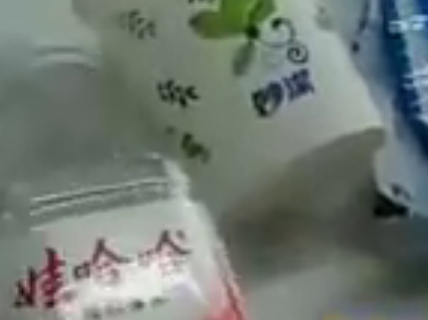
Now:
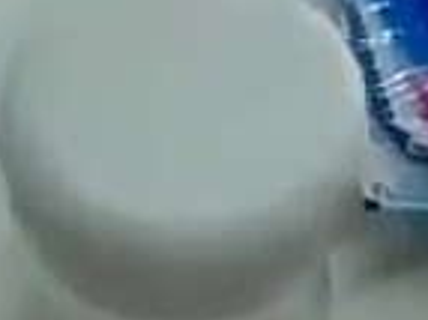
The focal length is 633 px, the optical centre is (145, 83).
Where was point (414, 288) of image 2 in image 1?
[421, 318]
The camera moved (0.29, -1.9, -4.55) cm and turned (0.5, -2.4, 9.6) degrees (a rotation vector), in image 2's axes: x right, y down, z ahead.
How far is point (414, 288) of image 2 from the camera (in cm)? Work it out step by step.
Match in image 1: (421, 318)
Lens distortion: too large to triangulate
Estimated depth: about 21.7 cm
